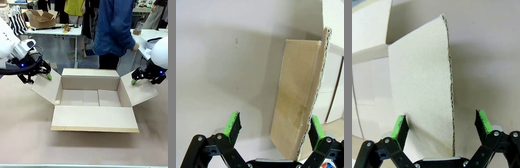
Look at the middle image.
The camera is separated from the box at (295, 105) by 0.212 metres.
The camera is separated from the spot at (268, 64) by 0.266 metres.
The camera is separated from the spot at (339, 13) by 0.168 metres.
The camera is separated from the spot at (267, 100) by 0.293 metres.
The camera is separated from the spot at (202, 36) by 0.204 metres.
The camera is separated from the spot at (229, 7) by 0.204 metres.
